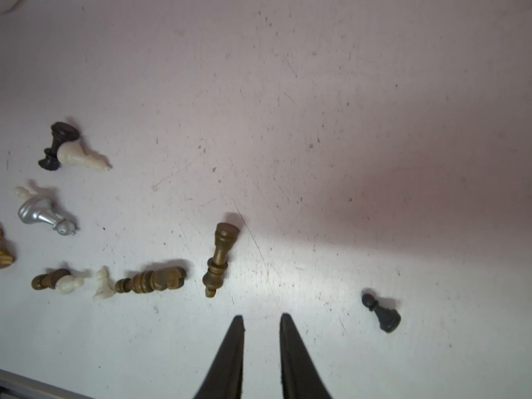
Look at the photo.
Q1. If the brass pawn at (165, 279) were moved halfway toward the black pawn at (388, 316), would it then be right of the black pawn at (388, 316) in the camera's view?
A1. no

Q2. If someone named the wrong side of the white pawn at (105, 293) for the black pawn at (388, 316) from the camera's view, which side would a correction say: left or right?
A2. right

